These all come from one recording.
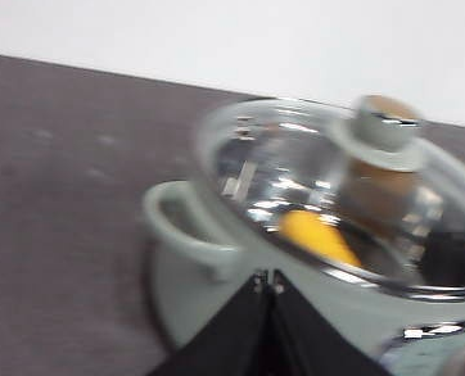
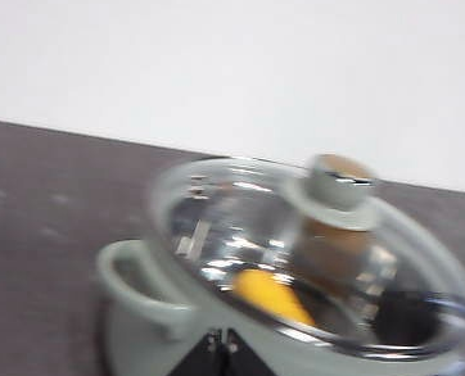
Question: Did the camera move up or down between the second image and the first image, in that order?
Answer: Down

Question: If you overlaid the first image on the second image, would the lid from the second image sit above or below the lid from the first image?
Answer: Below

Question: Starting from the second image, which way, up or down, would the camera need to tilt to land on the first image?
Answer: Down

